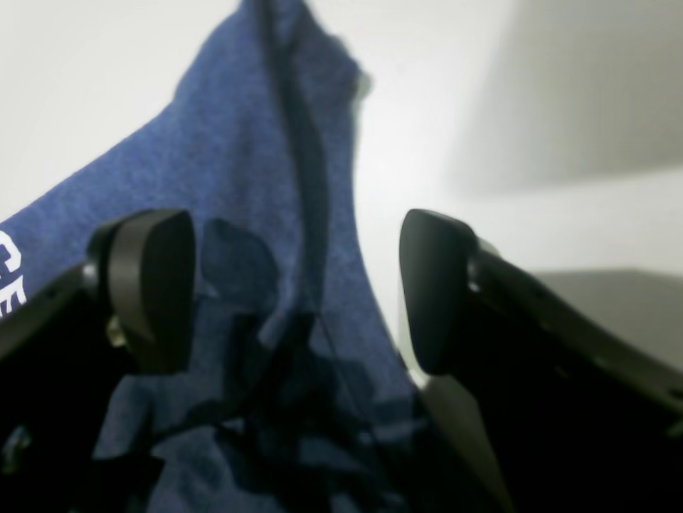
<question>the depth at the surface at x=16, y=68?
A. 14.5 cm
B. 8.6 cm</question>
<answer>A.</answer>
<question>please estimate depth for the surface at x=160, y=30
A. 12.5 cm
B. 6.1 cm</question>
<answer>A.</answer>
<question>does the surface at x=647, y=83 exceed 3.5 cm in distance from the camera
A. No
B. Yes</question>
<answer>B.</answer>
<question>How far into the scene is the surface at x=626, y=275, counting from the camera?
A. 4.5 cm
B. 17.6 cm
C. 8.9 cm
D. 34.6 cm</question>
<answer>C.</answer>
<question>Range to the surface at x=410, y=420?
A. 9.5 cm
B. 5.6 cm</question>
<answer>A.</answer>
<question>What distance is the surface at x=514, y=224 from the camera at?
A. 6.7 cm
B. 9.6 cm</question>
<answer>B.</answer>
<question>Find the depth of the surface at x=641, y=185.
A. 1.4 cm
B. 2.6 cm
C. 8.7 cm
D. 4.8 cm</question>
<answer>C.</answer>
